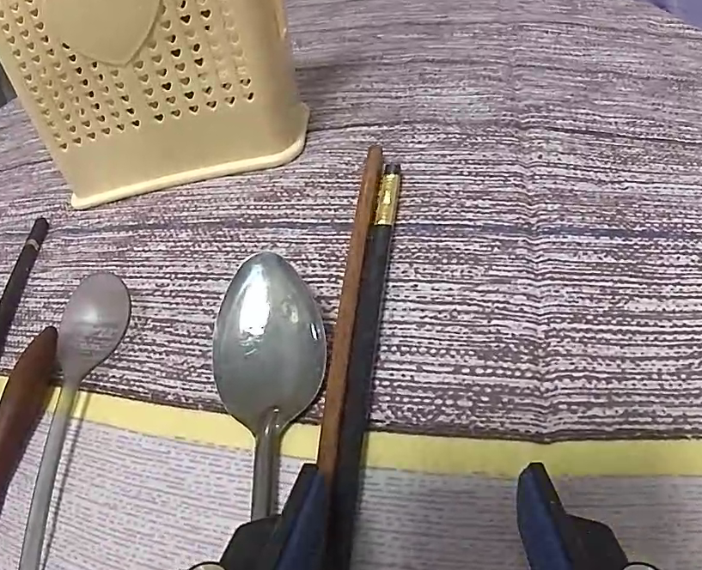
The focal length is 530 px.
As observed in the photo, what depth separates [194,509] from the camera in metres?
0.135

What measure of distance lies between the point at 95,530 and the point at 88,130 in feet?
0.608

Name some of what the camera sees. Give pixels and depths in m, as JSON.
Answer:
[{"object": "steel spoon", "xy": [268, 338], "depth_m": 0.153}, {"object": "heart", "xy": [137, 39], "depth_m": 0.197}, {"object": "brown wooden chopstick", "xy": [347, 322], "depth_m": 0.169}, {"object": "translucent grey plastic spoon", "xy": [77, 354], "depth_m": 0.179}]

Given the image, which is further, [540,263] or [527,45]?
[527,45]

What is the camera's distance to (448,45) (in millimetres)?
327

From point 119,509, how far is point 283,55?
19.8 centimetres

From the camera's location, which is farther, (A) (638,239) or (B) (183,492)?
(A) (638,239)

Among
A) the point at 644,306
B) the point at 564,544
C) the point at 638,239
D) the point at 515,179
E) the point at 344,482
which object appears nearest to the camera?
the point at 564,544

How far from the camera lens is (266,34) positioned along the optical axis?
207 millimetres

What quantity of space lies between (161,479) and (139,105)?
0.167 metres

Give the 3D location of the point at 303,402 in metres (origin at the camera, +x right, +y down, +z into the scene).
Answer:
(-0.014, 0.034, 0.151)

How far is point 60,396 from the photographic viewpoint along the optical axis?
0.557 ft

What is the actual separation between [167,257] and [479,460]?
0.494ft

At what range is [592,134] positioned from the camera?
0.747ft

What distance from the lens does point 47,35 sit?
0.189m

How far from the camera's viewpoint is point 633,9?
1.155 ft

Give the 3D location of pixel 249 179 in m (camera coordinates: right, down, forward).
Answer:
(-0.048, -0.050, 0.244)

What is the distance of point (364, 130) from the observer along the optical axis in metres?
0.255
